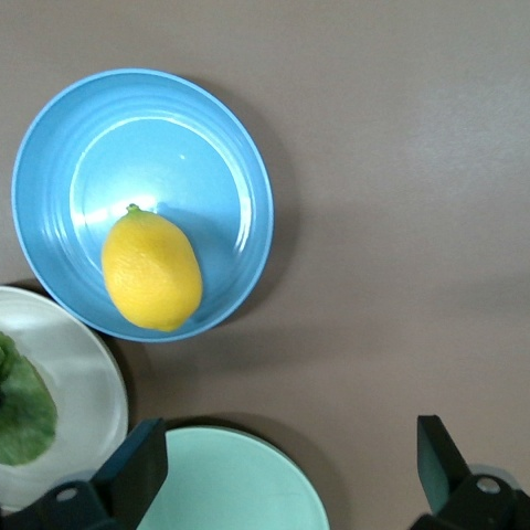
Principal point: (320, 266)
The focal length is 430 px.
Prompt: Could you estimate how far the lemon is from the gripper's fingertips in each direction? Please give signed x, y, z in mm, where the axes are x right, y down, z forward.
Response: [-101, -61, 114]

